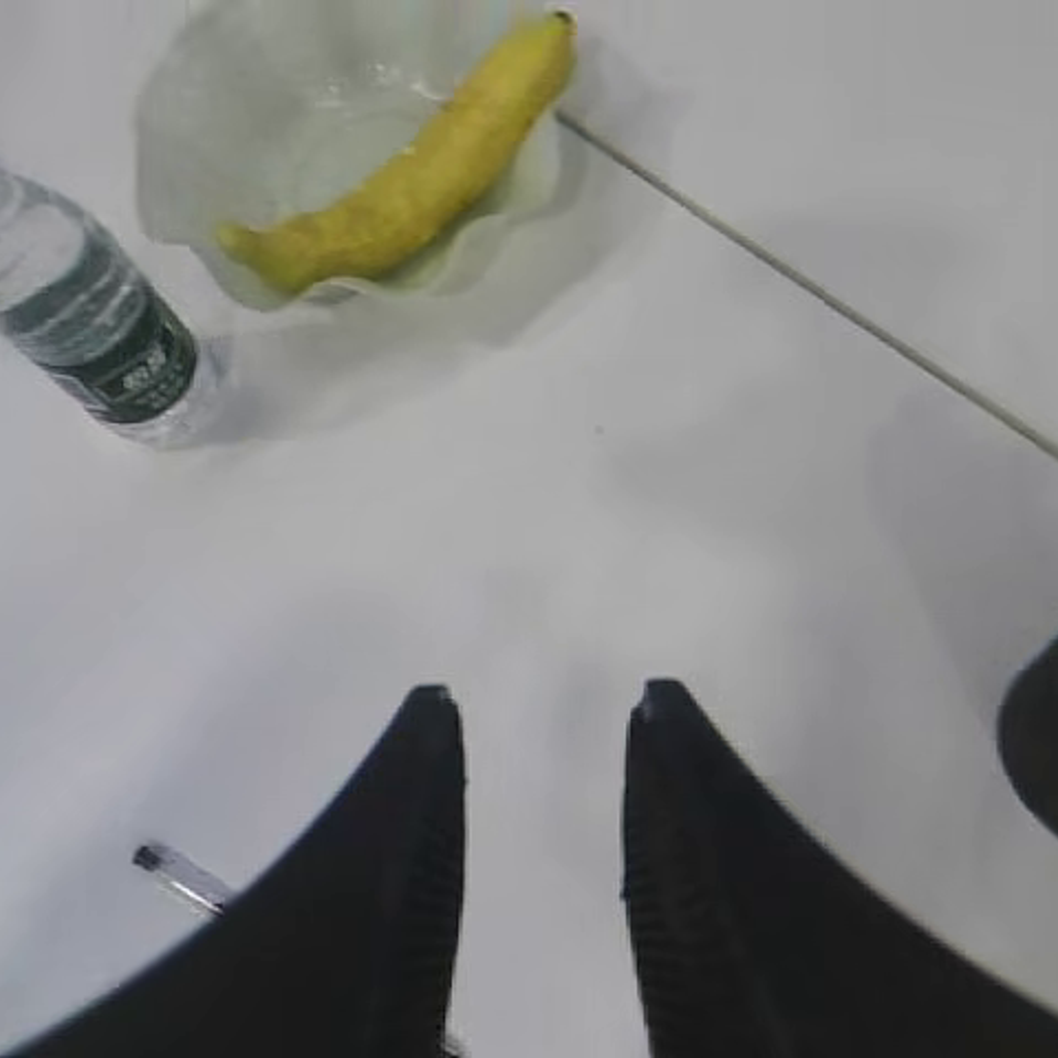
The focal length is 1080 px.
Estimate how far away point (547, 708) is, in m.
0.448
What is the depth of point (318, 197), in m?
0.576
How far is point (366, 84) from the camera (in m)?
0.597
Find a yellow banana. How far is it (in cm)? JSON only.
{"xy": [362, 236], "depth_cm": 51.3}
